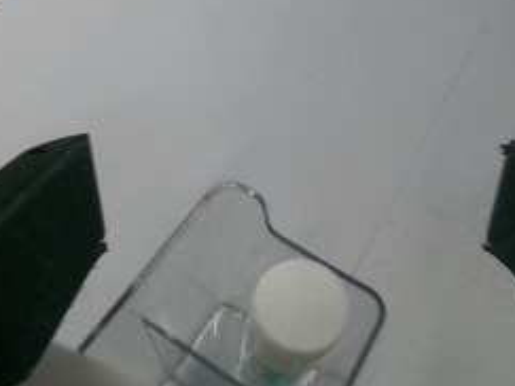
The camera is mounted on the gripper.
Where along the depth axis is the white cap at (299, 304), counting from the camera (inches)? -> Estimated at 4.8in.
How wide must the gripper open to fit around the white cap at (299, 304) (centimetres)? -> Looks like 2.5cm.
